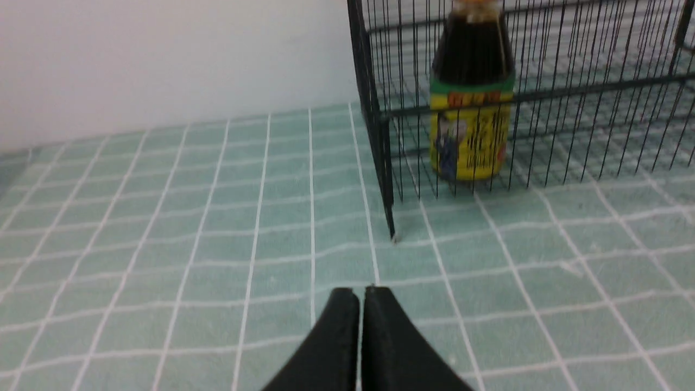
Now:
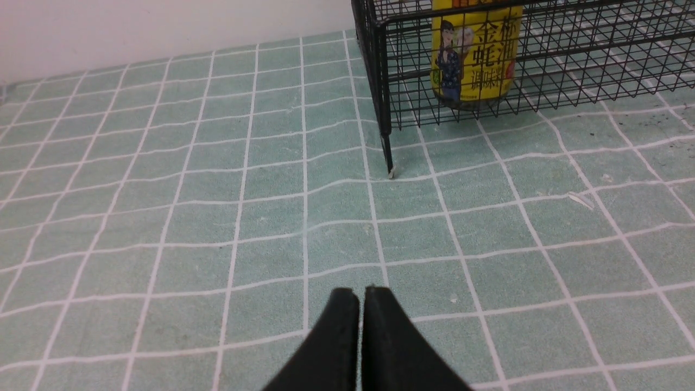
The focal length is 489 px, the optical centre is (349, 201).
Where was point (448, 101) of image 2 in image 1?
[445, 176]
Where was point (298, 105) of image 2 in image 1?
[306, 173]
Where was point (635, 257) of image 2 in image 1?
[621, 323]
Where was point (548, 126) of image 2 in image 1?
[539, 198]
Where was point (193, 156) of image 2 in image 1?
[207, 218]
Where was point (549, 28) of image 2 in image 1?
[538, 108]
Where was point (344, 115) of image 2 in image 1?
[349, 182]
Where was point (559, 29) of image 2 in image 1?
[547, 109]
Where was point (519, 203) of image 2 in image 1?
[513, 269]
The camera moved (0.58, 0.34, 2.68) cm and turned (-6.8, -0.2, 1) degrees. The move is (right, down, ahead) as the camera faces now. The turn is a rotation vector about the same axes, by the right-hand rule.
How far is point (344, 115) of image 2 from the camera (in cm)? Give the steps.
Same point in image 1: (349, 182)
Lens distortion: small
Corrected for the turn = (349, 182) rotated by (6.8, 0.2, -1) degrees = (350, 123)
Disparity in y = 123 − 115 = 8 px, too small to triangulate
Estimated depth ≈ 42.3 cm
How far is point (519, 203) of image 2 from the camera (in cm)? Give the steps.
Same point in image 1: (513, 269)
Lens distortion: small
Corrected for the turn = (513, 269) rotated by (6.8, 0.2, -1) degrees = (514, 208)
Disparity in x = 514 − 519 = -5 px, too small to triangulate
Estimated depth ≈ 32.7 cm
